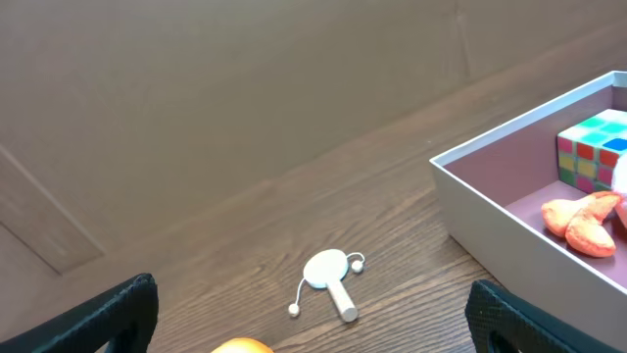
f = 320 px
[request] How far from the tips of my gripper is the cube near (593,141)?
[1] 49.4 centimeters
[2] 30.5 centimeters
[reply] [2] 30.5 centimeters
